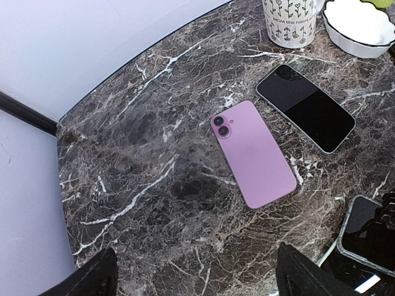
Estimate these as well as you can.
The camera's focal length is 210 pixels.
EE vertical move in image to aim at the bare black phone near (305, 106) ... Up
the bare black phone near (305, 106) distance to camera ... 259 mm
side shift to align with the bare black phone near (305, 106) ... 152 mm to the right
TCP to the purple phone near (253, 154) along tool axis ... 181 mm
the purple phone near (253, 154) left-right relation to gripper ... Right
